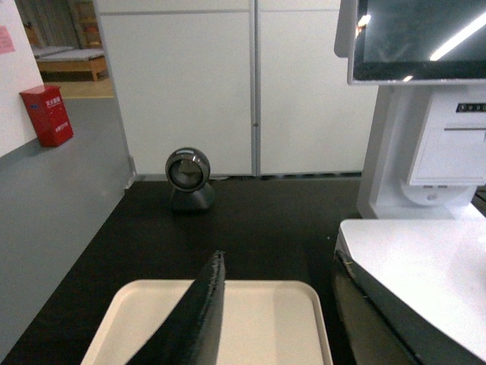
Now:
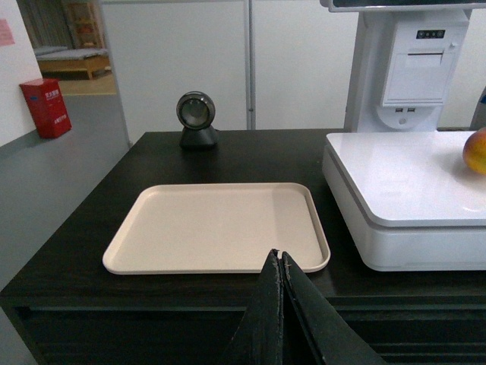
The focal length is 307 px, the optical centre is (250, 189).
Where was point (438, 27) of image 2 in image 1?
[484, 100]
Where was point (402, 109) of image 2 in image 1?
[431, 186]
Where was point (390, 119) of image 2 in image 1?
[417, 194]
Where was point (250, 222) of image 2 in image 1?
[244, 347]
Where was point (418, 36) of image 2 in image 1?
[458, 110]
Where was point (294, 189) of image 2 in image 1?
[300, 290]
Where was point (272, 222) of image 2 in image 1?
[271, 349]
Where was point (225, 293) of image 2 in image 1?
out of view
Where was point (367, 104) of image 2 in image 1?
[390, 177]
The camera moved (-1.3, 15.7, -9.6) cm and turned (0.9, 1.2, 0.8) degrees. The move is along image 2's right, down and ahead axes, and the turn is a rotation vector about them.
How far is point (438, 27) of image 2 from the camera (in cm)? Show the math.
Match in image 1: (484, 100)
Lens distortion: small
Without the rotation = (484, 100) rotated by (-0.9, -1.2, -0.8) degrees = (472, 103)
Disparity in y = 103 - 27 = 76 px
Pixels from centre = 103 - 189 = -86 px
Depth = (focal length * move down - pixels from centre * move ahead) / disparity = (307 * 15.7 - (-86) * (-9.6)) / 76 = (4819.9 - 825.6) / 76 = 3994.3 / 76 = 52.6 cm
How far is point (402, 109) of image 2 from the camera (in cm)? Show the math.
Match in image 1: (431, 186)
Lens distortion: small
Without the rotation = (431, 186) rotated by (-0.9, -1.2, -0.8) degrees = (422, 188)
Disparity in y = 188 - 109 = 79 px
Pixels from centre = 188 - 189 = -1 px
Depth = (focal length * move down - pixels from centre * move ahead) / disparity = (307 * 15.7 - (-1) * (-9.6)) / 79 = (4819.9 - 9.6) / 79 = 4810.3 / 79 = 60.9 cm
